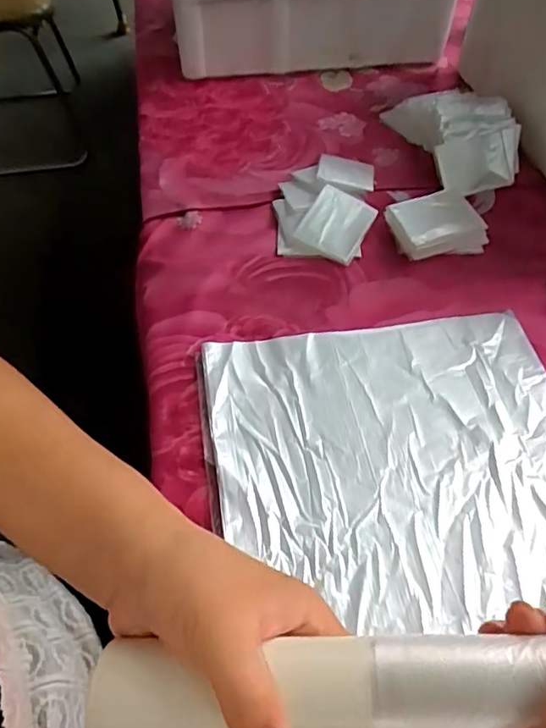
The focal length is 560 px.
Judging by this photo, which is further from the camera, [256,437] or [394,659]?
[256,437]

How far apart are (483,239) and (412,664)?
18.04 inches

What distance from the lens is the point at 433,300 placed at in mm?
534

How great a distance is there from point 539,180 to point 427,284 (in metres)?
0.209

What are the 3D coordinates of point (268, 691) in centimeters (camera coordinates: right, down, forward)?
(-0.1, 10.6, 18.7)

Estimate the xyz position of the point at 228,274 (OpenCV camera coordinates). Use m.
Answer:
(-0.044, -0.090, 0.556)

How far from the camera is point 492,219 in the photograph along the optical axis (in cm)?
60.7

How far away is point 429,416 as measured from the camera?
0.462 metres

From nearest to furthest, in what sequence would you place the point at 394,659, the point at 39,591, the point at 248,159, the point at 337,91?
the point at 394,659 < the point at 39,591 < the point at 248,159 < the point at 337,91

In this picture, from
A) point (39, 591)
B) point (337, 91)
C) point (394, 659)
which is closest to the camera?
point (394, 659)

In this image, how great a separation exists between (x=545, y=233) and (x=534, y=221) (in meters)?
0.019

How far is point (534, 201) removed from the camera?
24.45 inches

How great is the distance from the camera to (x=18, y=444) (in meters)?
0.268

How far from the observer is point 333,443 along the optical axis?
17.51 inches

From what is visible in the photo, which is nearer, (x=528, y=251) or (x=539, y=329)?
(x=539, y=329)

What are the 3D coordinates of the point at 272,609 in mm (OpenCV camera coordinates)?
(0, 95, 220)

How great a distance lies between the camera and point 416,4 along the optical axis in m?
0.687

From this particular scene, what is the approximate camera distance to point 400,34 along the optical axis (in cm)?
74.6

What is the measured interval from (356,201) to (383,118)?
18.8 centimetres

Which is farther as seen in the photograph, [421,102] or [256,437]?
[421,102]

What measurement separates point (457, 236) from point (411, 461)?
0.246 metres

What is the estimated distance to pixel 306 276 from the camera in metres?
0.554

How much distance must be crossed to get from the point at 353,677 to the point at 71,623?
28.3cm
